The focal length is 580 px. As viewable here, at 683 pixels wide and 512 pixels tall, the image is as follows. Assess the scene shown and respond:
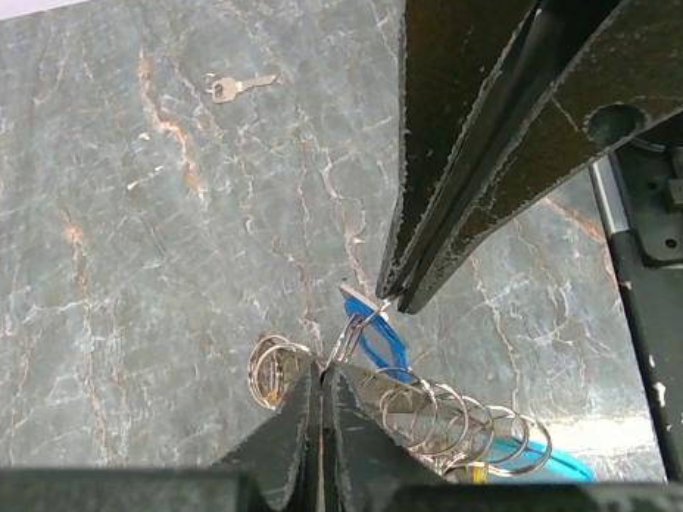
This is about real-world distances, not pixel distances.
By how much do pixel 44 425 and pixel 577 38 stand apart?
379mm

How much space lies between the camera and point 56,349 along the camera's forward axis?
0.379 m

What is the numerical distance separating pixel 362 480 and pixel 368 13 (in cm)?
45.3

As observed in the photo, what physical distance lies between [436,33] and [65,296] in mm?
379

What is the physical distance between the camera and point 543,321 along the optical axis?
333 millimetres

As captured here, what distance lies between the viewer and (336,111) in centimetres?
43.0

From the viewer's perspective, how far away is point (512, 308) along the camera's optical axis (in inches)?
13.38

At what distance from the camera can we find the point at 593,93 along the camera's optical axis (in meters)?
0.082

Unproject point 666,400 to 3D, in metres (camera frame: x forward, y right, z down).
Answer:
(0.302, 0.171, 0.076)

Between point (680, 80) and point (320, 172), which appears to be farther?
point (320, 172)

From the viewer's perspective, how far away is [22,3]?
56.4 cm

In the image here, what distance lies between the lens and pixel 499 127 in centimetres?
9.7

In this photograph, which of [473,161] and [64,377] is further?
[64,377]

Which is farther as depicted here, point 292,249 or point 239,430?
point 292,249

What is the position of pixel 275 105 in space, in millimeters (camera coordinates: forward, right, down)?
(442, -50, -113)

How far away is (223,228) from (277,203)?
4.1 cm

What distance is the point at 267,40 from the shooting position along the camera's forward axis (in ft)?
1.561
